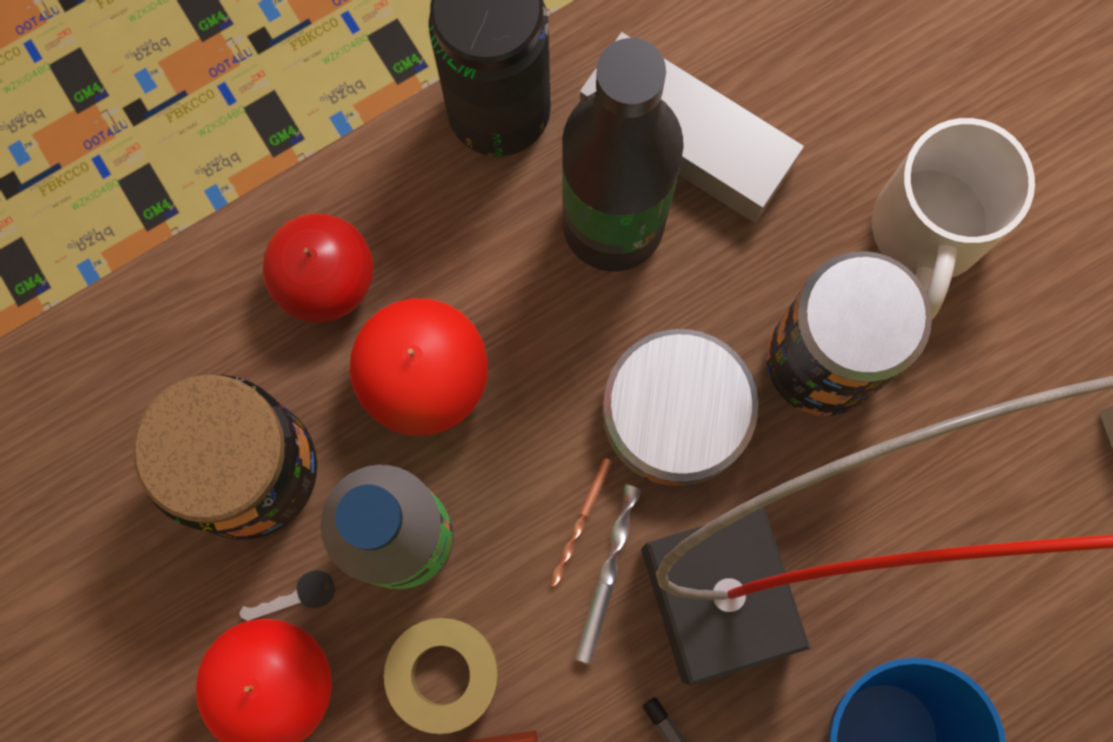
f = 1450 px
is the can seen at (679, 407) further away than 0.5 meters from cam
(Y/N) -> Y
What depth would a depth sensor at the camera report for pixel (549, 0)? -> 1.847 meters
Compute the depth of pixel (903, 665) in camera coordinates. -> 0.725 meters
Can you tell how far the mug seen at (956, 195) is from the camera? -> 0.845 meters
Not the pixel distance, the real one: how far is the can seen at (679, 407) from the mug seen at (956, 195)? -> 0.213 meters
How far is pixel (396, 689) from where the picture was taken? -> 0.782 meters
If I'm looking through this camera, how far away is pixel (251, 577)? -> 0.812 meters
